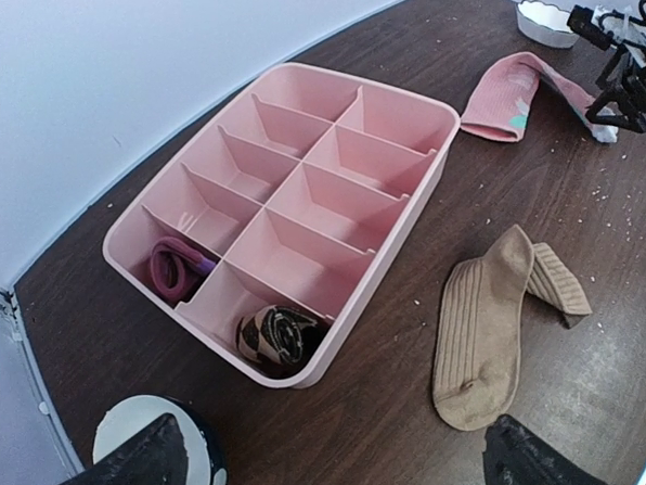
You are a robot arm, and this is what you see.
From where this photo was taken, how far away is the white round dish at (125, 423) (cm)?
Its depth is about 24.4 cm.

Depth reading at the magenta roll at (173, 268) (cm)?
Its depth is about 28.0 cm.

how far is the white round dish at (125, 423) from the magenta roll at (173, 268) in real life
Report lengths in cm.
It comes to 13.8 cm.

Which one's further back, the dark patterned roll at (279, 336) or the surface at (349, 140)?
My answer is the surface at (349, 140).

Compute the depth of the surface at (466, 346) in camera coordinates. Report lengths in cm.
Roughly 29.5 cm.

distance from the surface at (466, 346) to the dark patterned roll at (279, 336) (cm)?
16.5 cm

